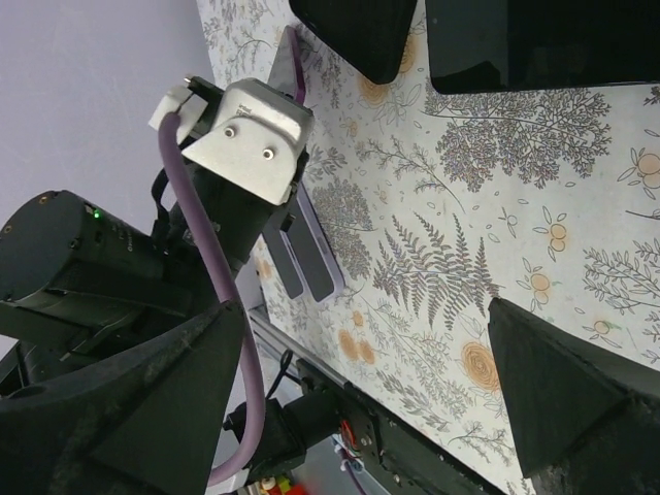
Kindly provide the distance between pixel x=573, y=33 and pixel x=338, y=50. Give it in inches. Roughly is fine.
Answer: Around 8 in, point to point.
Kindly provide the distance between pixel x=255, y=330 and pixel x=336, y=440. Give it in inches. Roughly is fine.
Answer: Around 11 in, point to point.
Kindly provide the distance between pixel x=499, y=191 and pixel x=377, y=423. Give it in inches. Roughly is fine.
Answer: Around 13 in, point to point.
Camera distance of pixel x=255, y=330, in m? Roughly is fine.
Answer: Estimated at 0.86 m.
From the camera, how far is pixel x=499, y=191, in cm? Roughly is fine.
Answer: It's 27 cm away.
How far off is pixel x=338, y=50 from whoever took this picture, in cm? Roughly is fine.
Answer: The camera is 36 cm from pixel x=338, y=50.
